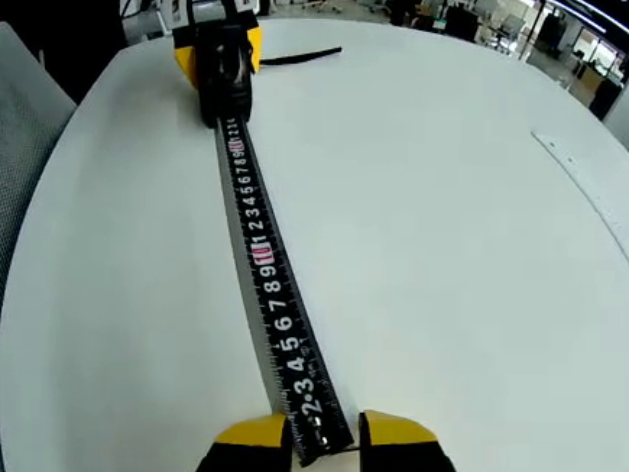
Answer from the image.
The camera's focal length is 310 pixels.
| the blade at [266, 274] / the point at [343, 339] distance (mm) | 49 |
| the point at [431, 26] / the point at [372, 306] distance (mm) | 4487 |
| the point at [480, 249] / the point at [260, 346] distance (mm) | 155 |
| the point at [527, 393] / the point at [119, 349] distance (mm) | 227 |
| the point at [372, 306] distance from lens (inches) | 6 |
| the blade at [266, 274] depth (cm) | 15 |
